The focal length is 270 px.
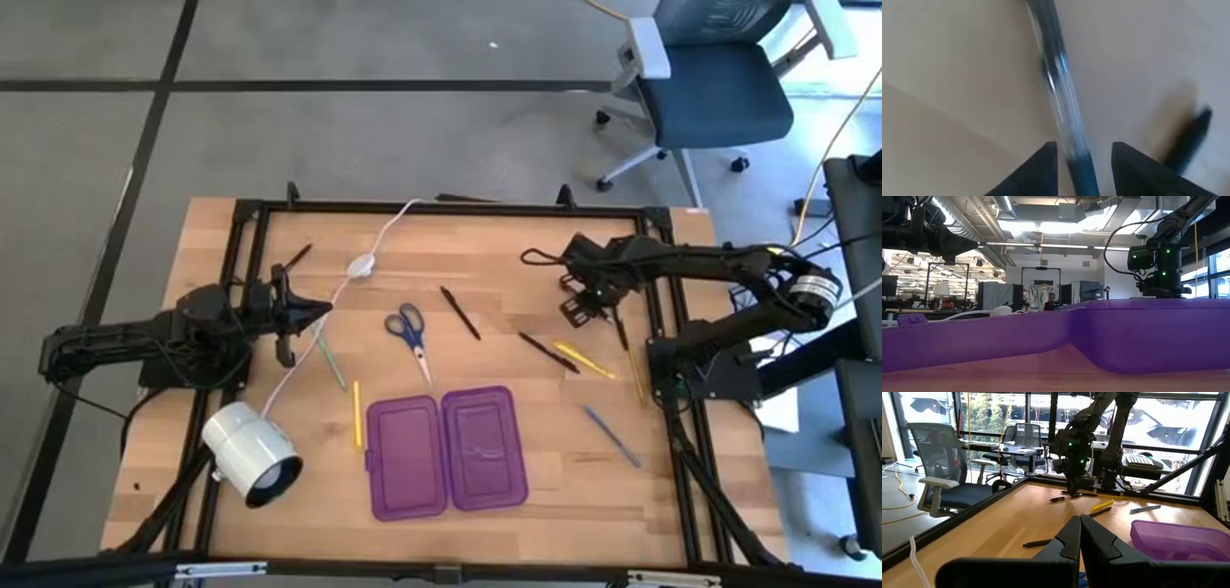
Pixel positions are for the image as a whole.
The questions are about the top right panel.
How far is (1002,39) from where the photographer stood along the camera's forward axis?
0.11 metres

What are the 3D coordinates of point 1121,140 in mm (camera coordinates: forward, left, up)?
(125, -30, -20)

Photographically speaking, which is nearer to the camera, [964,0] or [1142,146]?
[964,0]

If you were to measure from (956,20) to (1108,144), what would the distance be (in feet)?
0.27

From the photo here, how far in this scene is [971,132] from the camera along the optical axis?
11.7 cm

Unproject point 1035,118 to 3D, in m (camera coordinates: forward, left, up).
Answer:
(0.119, 0.009, -0.009)

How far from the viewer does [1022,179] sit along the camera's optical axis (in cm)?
7.2

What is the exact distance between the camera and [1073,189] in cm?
12.8

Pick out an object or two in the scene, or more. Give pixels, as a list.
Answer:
- clear-barrelled pen [1059, 94]

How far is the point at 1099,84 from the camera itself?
119 millimetres

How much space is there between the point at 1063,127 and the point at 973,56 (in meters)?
0.05

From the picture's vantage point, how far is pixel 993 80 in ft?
0.37

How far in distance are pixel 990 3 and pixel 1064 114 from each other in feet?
0.17

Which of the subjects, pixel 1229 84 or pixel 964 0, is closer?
pixel 964 0

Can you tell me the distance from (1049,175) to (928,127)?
5.9 cm

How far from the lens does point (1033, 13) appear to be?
10.8 cm

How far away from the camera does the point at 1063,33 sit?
11.2 cm
